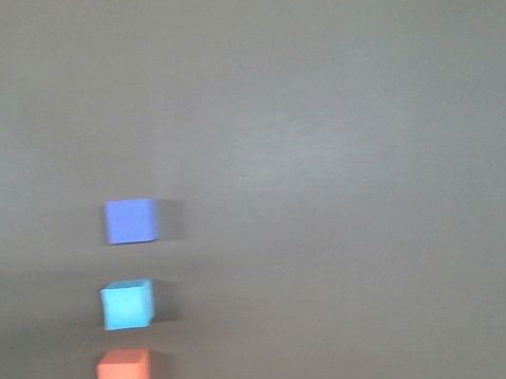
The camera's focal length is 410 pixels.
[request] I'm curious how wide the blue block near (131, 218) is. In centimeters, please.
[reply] 7.0 cm
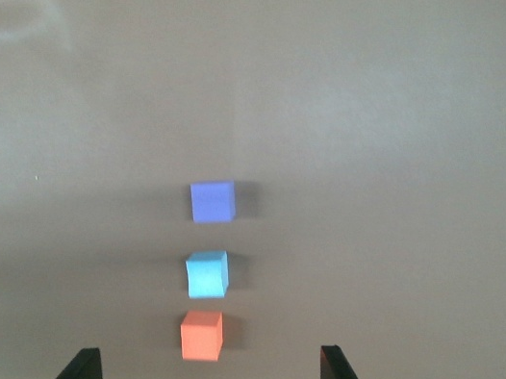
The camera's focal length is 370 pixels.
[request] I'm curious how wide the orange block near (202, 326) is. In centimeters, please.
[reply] 6.9 cm
